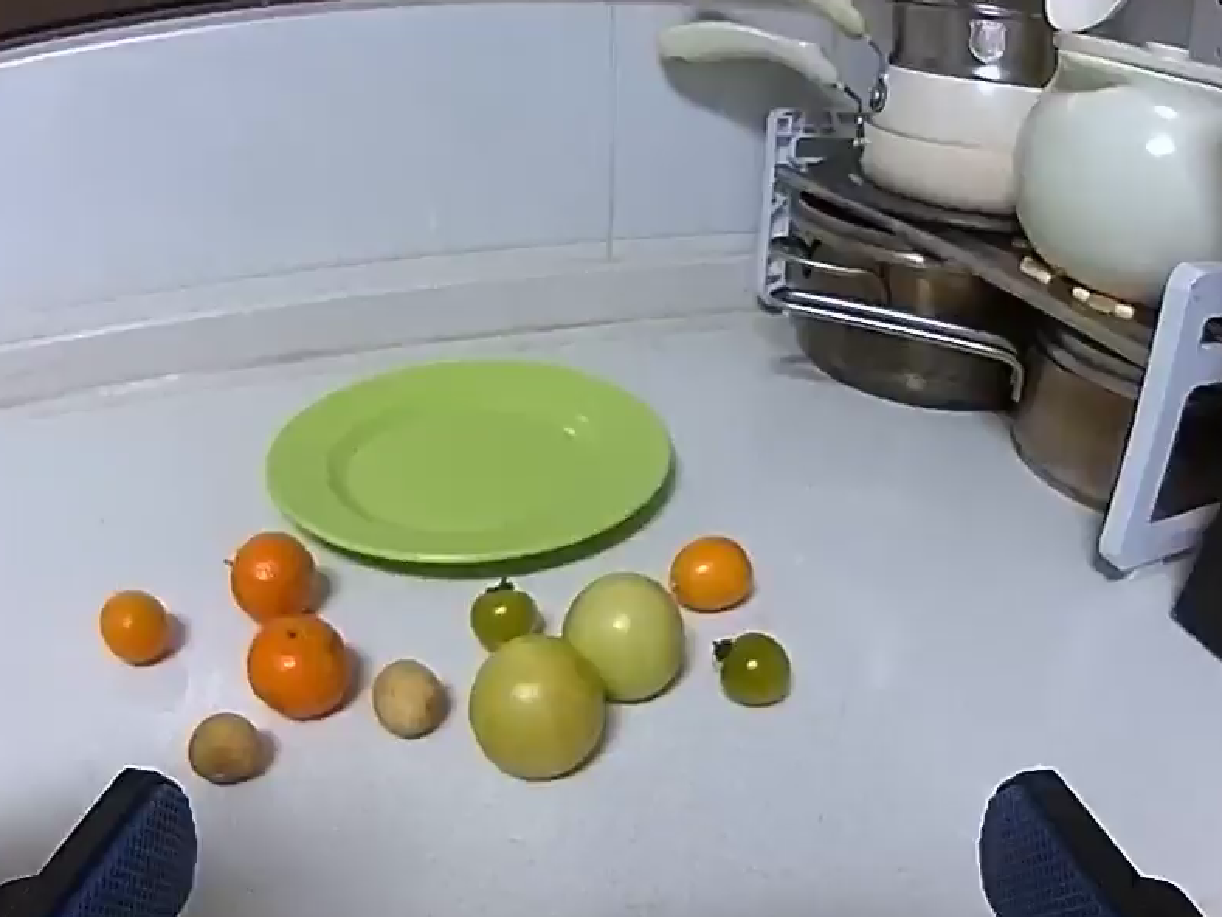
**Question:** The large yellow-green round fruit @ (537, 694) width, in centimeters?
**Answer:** Roughly 5.1 centimetres.

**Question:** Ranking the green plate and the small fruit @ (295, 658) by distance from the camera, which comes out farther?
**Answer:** The green plate sits farther back.

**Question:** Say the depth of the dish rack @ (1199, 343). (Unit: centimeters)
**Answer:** 37.8 centimetres or so.

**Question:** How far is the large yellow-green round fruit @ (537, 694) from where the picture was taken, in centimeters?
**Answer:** Somewhere near 33.0 centimetres.

